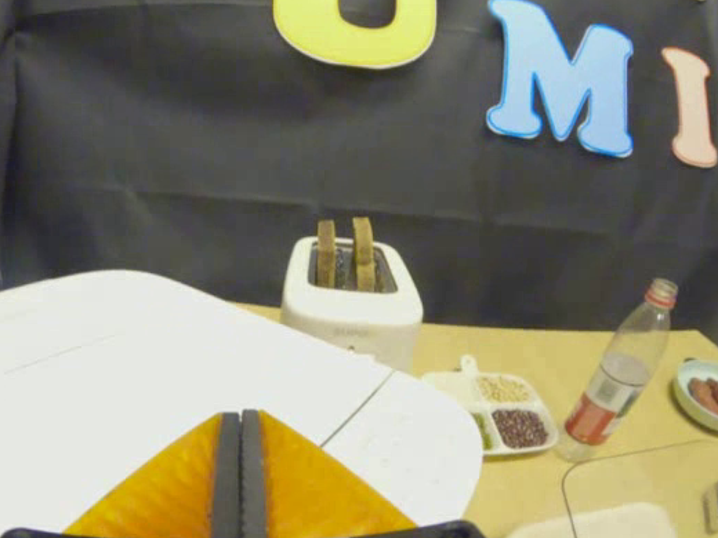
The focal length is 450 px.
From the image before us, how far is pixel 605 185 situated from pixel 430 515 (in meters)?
0.849

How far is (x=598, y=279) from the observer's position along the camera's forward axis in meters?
0.840

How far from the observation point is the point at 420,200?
2.596 ft

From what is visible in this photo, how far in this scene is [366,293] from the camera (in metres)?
0.436

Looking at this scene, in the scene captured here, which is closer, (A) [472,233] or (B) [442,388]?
(B) [442,388]

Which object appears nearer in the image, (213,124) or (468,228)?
(213,124)

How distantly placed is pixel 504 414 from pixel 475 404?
0.041m

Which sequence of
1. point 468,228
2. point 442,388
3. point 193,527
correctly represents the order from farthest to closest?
point 468,228 → point 442,388 → point 193,527

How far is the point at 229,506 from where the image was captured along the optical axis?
90mm

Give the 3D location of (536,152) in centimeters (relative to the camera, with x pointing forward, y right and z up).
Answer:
(76.4, 34.8, 23.3)

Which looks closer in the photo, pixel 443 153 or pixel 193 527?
pixel 193 527

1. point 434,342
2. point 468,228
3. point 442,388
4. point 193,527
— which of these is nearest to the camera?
point 193,527

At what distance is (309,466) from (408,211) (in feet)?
2.334

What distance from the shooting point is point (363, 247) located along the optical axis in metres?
0.489

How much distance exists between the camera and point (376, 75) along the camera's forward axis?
71.2 cm

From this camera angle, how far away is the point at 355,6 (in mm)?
671

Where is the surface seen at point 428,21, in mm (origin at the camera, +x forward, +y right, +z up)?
(680, 158, 494)

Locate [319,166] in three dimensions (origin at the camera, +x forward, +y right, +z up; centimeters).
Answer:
(75.9, -6.6, 20.6)

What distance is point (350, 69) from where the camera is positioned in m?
0.703

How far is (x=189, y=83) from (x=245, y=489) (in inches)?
30.42

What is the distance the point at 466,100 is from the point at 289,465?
77.2cm

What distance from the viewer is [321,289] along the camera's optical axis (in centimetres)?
43.8

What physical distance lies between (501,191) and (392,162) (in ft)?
0.711
